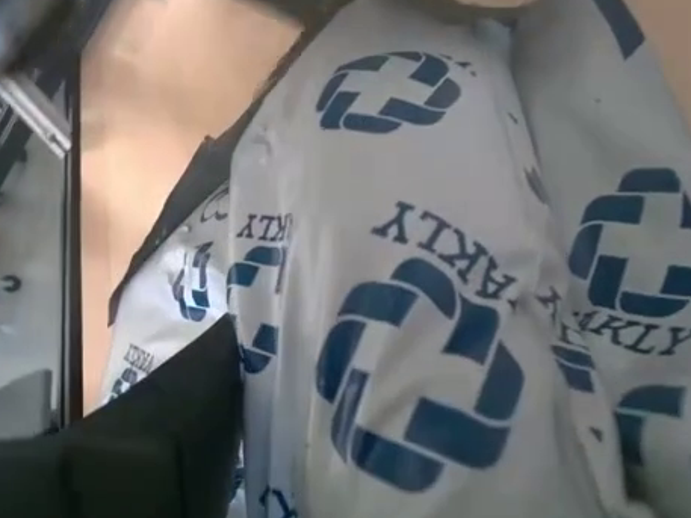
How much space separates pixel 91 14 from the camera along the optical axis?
414 mm

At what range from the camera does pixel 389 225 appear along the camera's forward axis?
0.086 metres

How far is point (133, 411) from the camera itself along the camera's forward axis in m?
0.061

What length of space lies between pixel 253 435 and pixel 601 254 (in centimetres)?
8.3

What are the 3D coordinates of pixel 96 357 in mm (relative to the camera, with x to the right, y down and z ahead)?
(-145, 57, 274)

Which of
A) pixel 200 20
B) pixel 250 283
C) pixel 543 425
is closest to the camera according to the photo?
pixel 543 425

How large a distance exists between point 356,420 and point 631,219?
0.253 feet

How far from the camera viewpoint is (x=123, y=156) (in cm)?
31.4

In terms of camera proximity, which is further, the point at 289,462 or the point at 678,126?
the point at 678,126

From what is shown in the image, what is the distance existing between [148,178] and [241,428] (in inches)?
8.98

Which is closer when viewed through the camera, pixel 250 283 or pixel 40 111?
pixel 250 283

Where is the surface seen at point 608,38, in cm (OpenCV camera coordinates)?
(6.2, -5.3, 12.3)

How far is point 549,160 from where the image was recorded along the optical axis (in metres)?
0.124

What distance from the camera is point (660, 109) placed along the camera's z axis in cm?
11.4

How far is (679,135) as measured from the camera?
11.1 centimetres

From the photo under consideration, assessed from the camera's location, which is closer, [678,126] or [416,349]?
[416,349]

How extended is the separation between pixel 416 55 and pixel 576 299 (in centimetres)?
6.3

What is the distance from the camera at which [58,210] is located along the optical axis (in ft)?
1.232

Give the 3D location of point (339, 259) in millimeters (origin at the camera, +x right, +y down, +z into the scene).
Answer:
(-1, 0, 83)

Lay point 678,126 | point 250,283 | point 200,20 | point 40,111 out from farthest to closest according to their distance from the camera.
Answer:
point 40,111 > point 200,20 > point 678,126 > point 250,283

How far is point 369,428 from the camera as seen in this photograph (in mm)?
74

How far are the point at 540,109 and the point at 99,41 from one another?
408mm

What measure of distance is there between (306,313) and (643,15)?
10.9 centimetres
